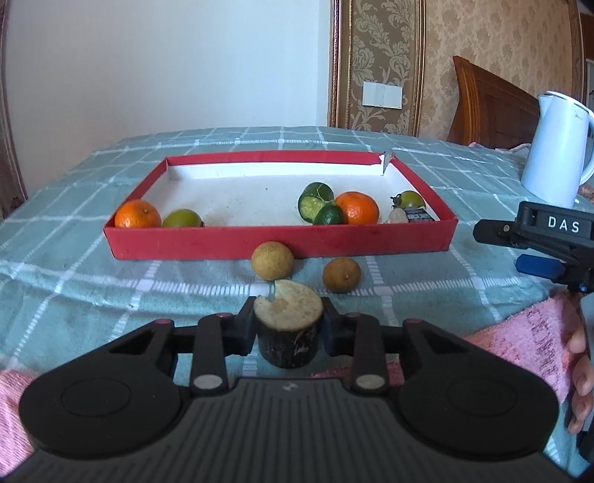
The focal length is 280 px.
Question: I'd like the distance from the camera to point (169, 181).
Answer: 345 mm

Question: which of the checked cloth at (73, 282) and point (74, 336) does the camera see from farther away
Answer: The checked cloth at (73, 282)

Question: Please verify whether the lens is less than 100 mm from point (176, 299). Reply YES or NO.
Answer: NO

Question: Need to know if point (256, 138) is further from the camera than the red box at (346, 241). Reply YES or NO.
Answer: YES

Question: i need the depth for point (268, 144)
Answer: 527 mm

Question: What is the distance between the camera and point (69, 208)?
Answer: 298 mm

